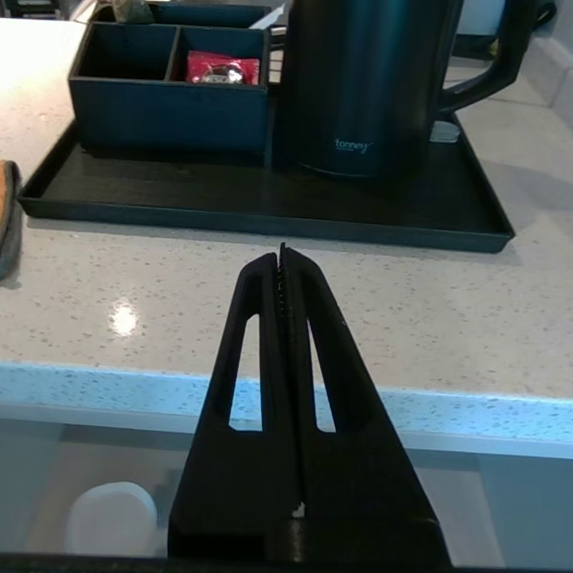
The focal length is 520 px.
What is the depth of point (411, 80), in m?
0.38
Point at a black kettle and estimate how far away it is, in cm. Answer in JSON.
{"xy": [364, 100], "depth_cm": 38.1}
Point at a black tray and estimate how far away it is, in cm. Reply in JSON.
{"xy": [212, 192], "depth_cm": 40.7}
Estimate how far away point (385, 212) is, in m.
0.39
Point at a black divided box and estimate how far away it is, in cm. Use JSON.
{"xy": [142, 110], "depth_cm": 42.8}
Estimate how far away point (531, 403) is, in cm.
28.2
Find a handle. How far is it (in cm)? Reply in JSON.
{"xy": [477, 88], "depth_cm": 41.6}
